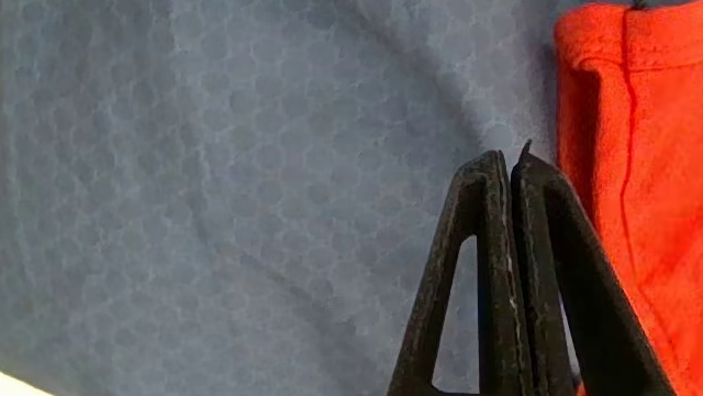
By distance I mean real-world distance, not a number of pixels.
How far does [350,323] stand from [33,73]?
0.346 ft

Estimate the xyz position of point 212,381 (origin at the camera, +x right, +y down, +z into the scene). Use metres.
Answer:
(-0.040, 0.054, 0.219)

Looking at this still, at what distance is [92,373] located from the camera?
22.2 centimetres

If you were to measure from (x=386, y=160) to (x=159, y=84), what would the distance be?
60 mm

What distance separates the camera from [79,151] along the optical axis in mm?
197

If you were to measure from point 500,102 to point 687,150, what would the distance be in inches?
2.24

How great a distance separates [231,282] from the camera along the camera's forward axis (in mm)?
206

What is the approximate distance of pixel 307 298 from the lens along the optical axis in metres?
0.205

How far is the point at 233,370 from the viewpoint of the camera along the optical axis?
0.713 ft

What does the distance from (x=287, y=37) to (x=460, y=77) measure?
1.73 inches

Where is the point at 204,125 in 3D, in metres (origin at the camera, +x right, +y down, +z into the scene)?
(-0.037, -0.018, 0.190)

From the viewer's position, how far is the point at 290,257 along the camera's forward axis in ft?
0.656

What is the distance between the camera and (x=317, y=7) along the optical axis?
0.178 m

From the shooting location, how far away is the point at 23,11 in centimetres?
19.1

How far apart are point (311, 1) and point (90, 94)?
6.2 centimetres

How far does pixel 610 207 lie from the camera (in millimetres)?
181

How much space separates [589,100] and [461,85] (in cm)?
3.5

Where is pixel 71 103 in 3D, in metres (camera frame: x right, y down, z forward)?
(-0.071, -0.024, 0.194)
